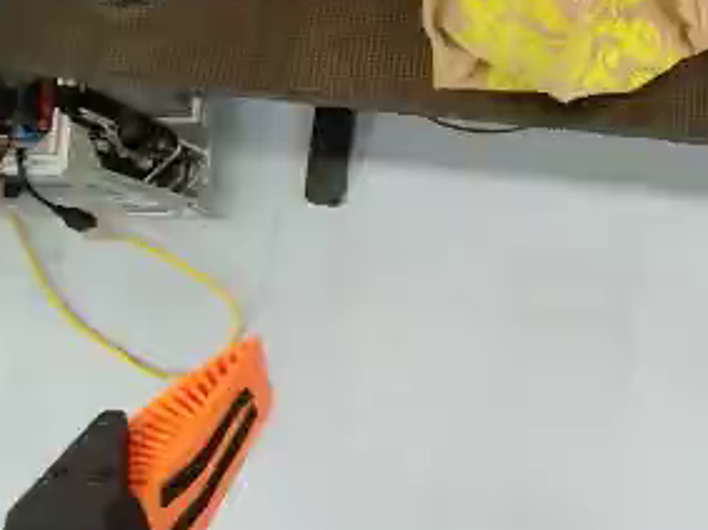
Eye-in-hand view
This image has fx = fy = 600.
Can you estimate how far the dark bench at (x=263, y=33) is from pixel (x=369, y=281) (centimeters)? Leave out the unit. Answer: 65.5
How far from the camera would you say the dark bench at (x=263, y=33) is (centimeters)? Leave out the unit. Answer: 49.4
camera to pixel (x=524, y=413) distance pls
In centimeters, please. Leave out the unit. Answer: 102.2
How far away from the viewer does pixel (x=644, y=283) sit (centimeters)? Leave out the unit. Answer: 98.4
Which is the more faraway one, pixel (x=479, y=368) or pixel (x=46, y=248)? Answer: pixel (x=46, y=248)
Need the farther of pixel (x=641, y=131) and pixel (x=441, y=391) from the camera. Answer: pixel (x=441, y=391)
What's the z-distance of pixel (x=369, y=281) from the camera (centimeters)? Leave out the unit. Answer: 110.6
